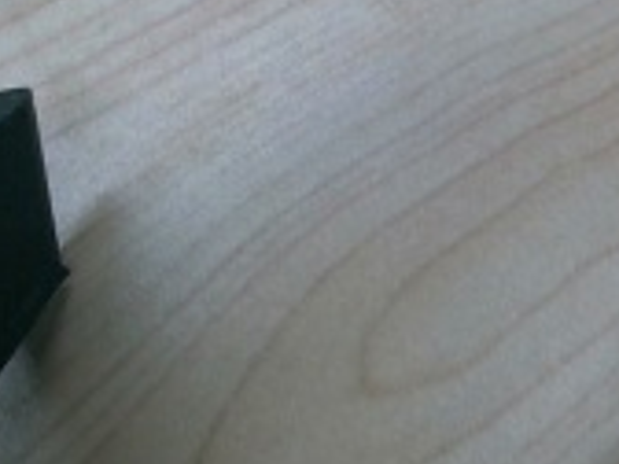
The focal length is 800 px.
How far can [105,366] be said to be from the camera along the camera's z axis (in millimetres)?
95

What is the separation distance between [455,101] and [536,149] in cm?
1.2

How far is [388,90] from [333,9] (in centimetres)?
1.4

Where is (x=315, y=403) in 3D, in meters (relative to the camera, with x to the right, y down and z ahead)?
(0.001, 0.019, 0.092)

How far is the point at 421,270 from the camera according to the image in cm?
9.5

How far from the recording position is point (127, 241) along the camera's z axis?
99 mm

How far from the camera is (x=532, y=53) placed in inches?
4.04

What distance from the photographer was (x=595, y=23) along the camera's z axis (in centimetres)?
10.3

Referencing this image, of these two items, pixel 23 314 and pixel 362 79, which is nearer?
pixel 23 314

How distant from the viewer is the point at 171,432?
9.2cm

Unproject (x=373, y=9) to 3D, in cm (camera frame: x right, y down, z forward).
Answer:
(0.9, -3.0, 10.6)

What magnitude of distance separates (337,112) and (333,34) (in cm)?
1.1

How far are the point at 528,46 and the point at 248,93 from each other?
0.038 metres

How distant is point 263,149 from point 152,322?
0.081 feet

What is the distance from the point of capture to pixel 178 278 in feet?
0.319

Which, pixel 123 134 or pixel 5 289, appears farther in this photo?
pixel 123 134

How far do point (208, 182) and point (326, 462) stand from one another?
36 mm

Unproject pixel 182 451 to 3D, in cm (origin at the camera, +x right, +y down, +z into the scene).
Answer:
(-1.4, 2.4, 9.2)

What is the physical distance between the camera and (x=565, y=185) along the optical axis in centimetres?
9.7

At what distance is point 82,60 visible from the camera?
4.19 inches

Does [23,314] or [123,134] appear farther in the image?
[123,134]
